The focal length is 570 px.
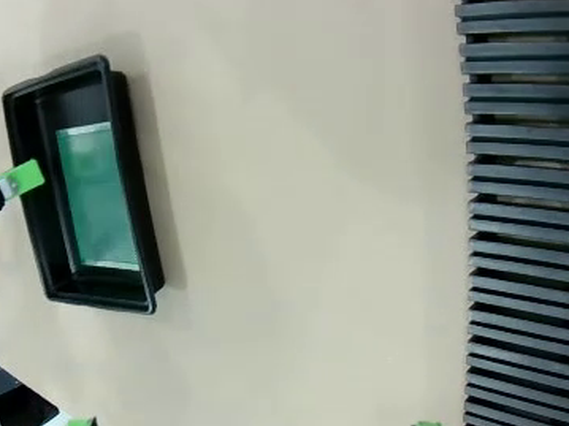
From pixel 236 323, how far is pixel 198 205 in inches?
3.34

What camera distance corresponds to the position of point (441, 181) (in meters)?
0.255

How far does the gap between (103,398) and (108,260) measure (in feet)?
0.630

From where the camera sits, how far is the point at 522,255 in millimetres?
214

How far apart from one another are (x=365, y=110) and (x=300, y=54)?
0.047 m

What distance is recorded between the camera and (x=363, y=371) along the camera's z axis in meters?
0.313

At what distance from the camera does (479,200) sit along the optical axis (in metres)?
0.225

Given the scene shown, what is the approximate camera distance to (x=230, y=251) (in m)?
0.363

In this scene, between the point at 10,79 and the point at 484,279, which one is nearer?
the point at 484,279

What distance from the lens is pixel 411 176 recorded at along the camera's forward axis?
265 mm

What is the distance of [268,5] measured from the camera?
0.959 ft

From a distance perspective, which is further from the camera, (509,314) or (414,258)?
(414,258)

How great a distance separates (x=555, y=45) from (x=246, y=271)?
235 mm

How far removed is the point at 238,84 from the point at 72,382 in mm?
459

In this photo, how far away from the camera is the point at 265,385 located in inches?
14.78

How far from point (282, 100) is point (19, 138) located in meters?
0.267

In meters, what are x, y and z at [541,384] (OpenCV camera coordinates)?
(0.112, 0.071, 0.218)

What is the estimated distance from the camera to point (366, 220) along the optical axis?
28.8 cm

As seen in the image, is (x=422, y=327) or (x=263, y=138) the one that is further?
(x=263, y=138)

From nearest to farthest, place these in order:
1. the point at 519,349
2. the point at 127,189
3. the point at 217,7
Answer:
the point at 519,349 → the point at 217,7 → the point at 127,189

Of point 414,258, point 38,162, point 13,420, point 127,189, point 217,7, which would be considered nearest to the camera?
point 414,258

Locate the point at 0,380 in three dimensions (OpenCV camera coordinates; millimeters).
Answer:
(-1044, 602, 1829)

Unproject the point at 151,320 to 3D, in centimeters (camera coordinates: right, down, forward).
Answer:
(-11.0, 8.8, 45.1)
